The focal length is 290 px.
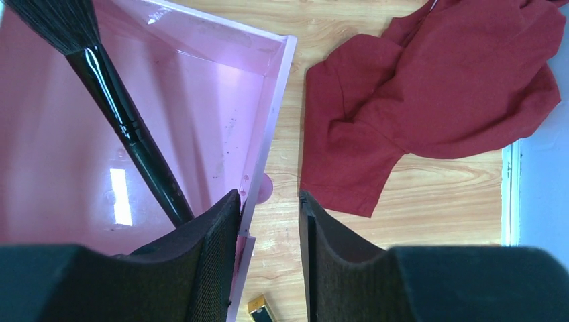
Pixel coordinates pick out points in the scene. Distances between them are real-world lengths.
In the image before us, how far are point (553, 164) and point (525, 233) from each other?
0.124 metres

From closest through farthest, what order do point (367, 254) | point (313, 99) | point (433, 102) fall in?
point (367, 254) < point (313, 99) < point (433, 102)

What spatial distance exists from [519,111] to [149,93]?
0.477 meters

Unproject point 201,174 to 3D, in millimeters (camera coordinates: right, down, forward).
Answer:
(-59, 11, 212)

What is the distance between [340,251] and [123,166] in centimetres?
17.4

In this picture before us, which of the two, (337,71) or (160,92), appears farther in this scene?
(337,71)

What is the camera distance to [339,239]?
0.083 meters

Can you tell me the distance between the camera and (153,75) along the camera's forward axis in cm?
20.1

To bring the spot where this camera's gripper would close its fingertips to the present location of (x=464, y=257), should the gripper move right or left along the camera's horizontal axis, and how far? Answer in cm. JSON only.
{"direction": "right", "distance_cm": 2.7}

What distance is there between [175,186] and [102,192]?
74mm

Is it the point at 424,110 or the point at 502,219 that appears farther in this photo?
the point at 502,219

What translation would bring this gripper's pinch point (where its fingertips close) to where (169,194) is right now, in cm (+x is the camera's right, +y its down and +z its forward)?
(-5.3, -0.1, 0.3)

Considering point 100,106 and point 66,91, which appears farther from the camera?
point 66,91

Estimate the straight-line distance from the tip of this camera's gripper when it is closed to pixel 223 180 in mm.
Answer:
74

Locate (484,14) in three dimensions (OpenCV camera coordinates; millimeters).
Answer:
(241, -172, 341)

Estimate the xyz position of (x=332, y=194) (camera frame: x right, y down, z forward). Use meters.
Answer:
(0.065, 0.046, 0.372)

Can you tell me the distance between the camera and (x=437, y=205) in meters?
0.408

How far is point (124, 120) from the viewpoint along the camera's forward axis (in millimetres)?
134

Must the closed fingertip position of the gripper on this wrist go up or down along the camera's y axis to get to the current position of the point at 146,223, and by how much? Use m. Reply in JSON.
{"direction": "down", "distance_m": 0.025}

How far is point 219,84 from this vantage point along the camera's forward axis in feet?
0.694

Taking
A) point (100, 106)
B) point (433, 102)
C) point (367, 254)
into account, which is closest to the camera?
point (367, 254)

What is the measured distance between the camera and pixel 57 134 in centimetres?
18.4

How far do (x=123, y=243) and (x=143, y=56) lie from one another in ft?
0.423

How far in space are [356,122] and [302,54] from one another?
0.359 ft

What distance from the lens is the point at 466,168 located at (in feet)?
1.351

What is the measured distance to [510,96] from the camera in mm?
416

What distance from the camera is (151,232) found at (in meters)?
0.198
